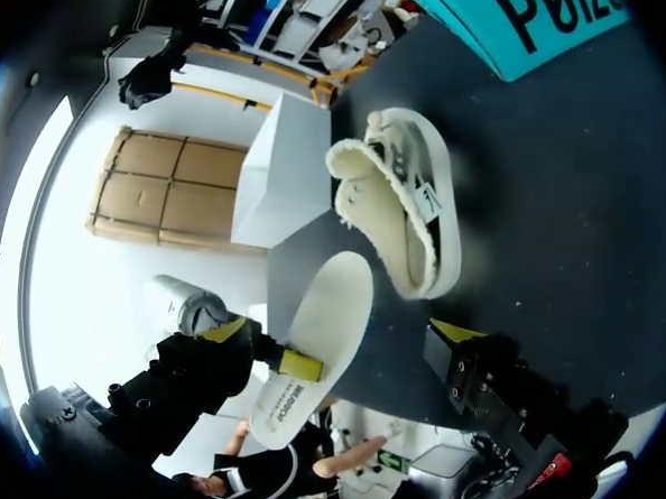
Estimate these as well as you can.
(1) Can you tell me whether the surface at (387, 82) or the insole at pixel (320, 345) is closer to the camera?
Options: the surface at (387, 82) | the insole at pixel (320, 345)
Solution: the insole at pixel (320, 345)
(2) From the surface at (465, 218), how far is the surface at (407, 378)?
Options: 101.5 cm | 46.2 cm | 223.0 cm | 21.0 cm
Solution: 21.0 cm
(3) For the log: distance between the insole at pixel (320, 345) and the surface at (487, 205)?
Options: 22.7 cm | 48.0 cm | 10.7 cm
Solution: 22.7 cm
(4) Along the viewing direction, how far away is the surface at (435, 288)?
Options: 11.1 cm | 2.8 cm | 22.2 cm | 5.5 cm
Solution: 22.2 cm
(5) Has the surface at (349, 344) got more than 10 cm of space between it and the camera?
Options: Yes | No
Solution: Yes
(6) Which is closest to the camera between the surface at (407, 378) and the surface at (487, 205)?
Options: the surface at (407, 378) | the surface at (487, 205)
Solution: the surface at (487, 205)
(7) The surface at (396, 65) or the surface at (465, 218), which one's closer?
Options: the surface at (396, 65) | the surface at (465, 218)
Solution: the surface at (465, 218)
